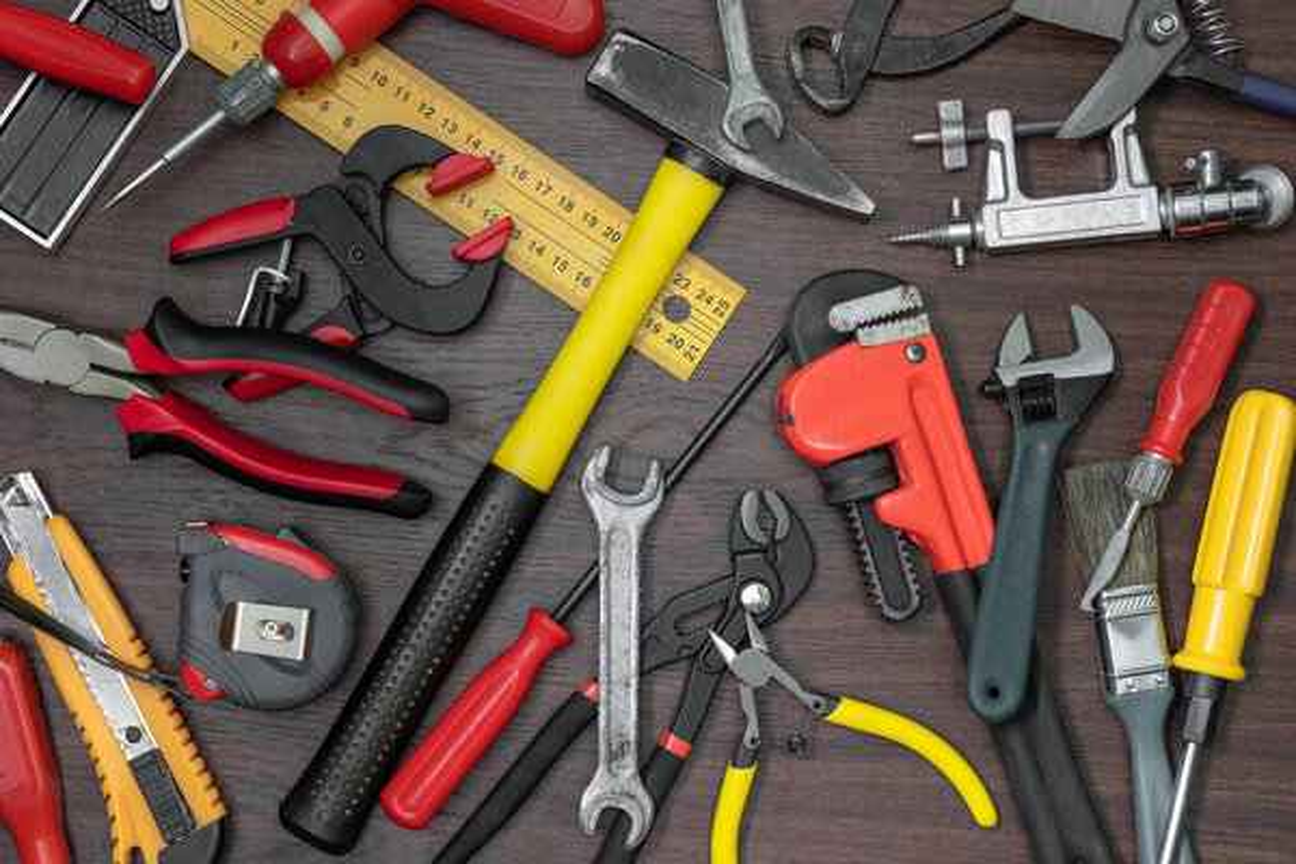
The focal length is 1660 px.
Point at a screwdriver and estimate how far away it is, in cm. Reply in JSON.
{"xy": [523, 659], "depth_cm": 58.2}
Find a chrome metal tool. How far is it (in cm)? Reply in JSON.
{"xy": [1109, 206], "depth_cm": 59.1}
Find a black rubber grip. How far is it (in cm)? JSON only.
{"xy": [413, 664], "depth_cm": 57.7}
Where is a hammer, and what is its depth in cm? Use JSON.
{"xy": [551, 420], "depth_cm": 57.9}
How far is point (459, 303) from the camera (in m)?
0.594
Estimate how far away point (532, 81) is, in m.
0.606
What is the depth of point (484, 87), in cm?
60.5
